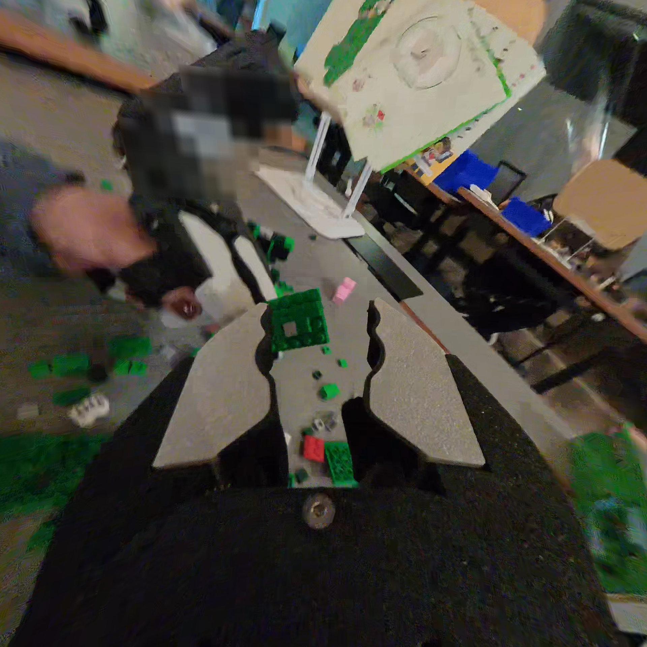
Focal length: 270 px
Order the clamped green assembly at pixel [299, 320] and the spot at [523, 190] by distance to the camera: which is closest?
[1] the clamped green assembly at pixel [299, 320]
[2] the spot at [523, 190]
[1]
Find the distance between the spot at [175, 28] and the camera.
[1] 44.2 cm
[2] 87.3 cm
[2]
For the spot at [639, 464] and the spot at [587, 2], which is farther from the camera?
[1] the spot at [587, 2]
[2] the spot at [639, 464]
[1]
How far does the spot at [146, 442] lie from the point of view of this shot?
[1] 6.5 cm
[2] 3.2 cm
[1]
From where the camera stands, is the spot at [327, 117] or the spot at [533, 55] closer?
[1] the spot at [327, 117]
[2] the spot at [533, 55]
[2]
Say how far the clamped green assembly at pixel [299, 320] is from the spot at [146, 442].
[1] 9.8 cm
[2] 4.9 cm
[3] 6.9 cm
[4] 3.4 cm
[1]
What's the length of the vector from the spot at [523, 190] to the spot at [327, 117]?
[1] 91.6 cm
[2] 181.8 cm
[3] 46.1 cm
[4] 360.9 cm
[4]
